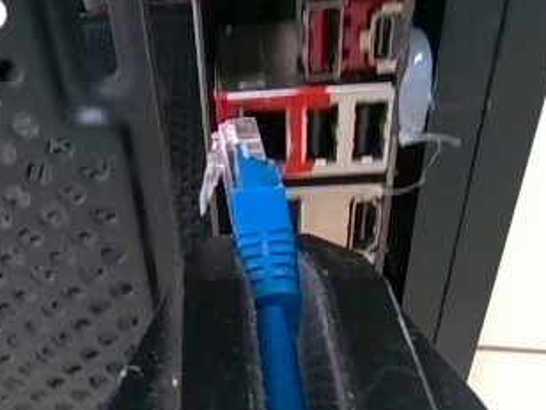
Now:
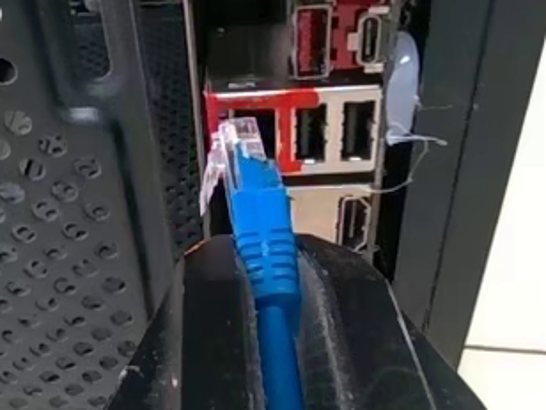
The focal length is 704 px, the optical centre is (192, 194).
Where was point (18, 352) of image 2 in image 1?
[24, 357]
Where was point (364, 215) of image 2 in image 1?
[375, 217]
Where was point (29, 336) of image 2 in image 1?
[34, 341]
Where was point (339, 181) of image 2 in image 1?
[350, 182]
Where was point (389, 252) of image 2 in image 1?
[399, 254]
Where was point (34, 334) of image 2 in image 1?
[40, 339]
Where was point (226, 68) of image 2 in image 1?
[235, 68]
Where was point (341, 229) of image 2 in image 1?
[352, 231]
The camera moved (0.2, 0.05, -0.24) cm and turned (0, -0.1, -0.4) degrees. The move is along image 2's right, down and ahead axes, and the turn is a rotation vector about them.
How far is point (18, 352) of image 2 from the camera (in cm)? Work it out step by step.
Same point in image 1: (24, 357)
Lens distortion: small
Without the rotation = (24, 357) rotated by (0, 0.1, 0.4) degrees = (24, 356)
Parallax in x = 24 - 18 = 6 px, too small to triangulate
Depth: about 16.9 cm
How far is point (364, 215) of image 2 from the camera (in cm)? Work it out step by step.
Same point in image 1: (375, 217)
Lens distortion: small
Without the rotation = (375, 217) rotated by (0, 0.1, 0.4) degrees = (376, 218)
Parallax in x = 376 - 364 = 12 px
Pixels from centre = 376 - 192 = 184 px
Depth = (focal length * move right - pixels from centre * move ahead) / parallax = (704 * 0.2 - 184 * (-0.24)) / 12 = (140.8 - (-44.16)) / 12 = 184.96 / 12 = 15.4 cm
